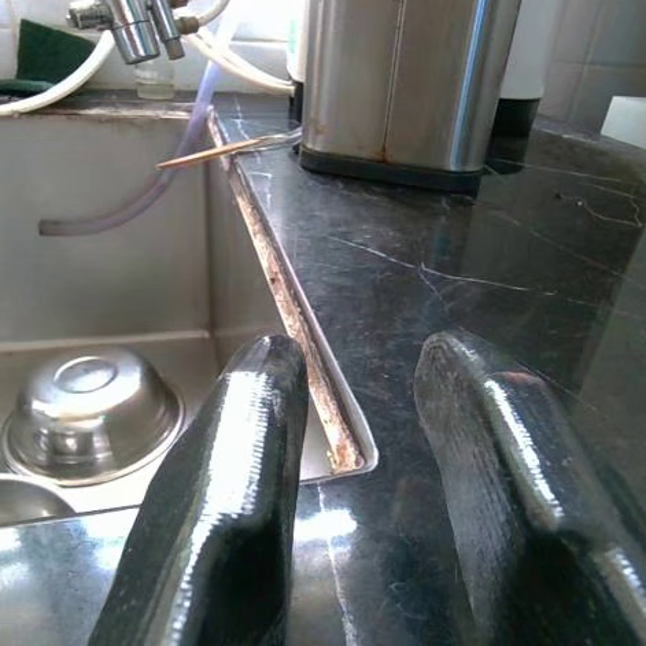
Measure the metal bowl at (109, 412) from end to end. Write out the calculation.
Actual span ≈ 14.2 cm
Edges: (1, 433), (178, 400)
Span in the image = sqrt((178 - 1)^2 + (433 - 400)^2) = 180 px
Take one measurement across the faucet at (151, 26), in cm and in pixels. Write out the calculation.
Actual span ≈ 7.2 cm
Edges: (74, 26), (198, 26)
Span in the image = 198 - 74 = 124 px
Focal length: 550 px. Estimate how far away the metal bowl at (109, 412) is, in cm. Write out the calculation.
Distance from the camera = focal length * actual span / span in the image = 550 * 14.2 / 180 = 43.4 cm
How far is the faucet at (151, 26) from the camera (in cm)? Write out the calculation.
Distance from the camera = focal length * actual span / span in the image = 550 * 7.2 / 124 = 31.9 cm
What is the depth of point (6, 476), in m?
0.389
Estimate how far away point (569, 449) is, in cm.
6.3
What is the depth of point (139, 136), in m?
0.471
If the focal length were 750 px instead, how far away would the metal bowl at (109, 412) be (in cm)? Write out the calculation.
Distance from the camera = focal length * actual span / span in the image = 750 * 14.2 / 180 = 59.2 cm
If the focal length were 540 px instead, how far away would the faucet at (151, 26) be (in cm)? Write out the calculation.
Distance from the camera = focal length * actual span / span in the image = 540 * 7.2 / 124 = 31.4 cm
